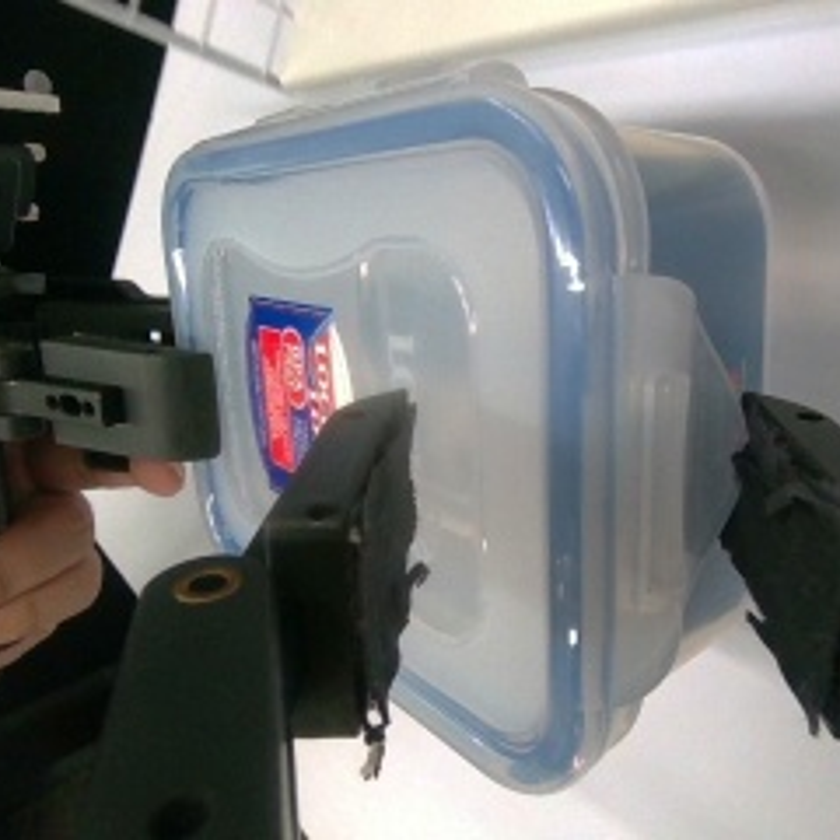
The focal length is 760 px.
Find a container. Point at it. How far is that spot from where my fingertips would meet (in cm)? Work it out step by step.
Where the fingertips would meet: pixel (556, 463), depth ≈ 11.2 cm
Container: pixel (432, 232), depth ≈ 9.1 cm
Ahead = object depth - fingertip depth = 9.1 - 11.2 = -2.1 cm
Right of the fingertips ≈ -1.6 cm
Down from the fingertips ≈ -2.9 cm
Distance = sqrt(ahead^2 + right^2 + down^2) = sqrt((-2.1)^2 + (-1.6)^2 + (-2.9)^2) = 3.9 cm
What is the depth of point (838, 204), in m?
0.14
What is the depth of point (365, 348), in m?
0.11
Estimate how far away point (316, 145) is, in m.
0.11
